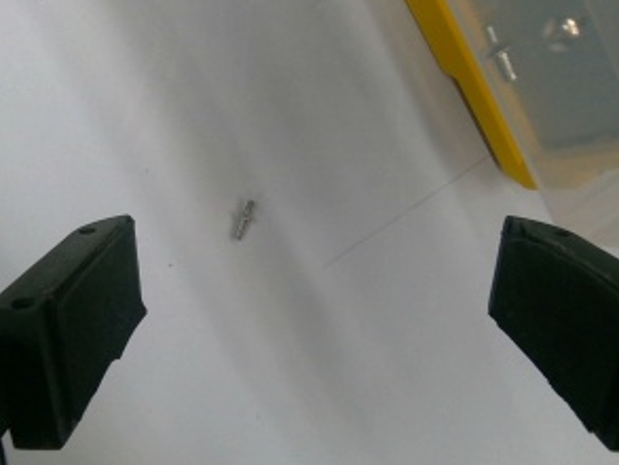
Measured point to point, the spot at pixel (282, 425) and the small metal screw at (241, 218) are 11.4 centimeters apart.
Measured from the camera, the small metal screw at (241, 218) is 23.3 centimeters away.
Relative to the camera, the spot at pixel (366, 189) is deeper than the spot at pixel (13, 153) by 5.0 centimeters.
